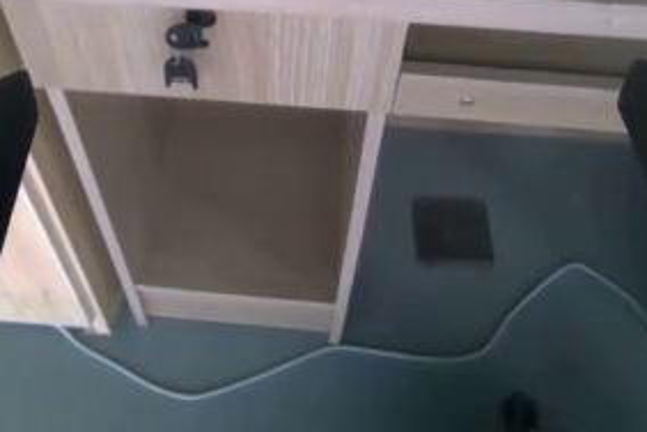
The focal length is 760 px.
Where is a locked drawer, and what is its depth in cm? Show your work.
Pixel: (104, 49)
Opposite edges: (16, 42), (399, 67)
Span in the image = sqrt((399 - 16)^2 + (67 - 42)^2) = 384 px
Real span: about 28.9 cm
Distance from the camera = focal length * real span / span in the image = 760 * 28.9 / 384 = 57.2 cm
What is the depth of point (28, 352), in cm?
103.6
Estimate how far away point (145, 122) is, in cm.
92.4
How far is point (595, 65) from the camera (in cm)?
58.5
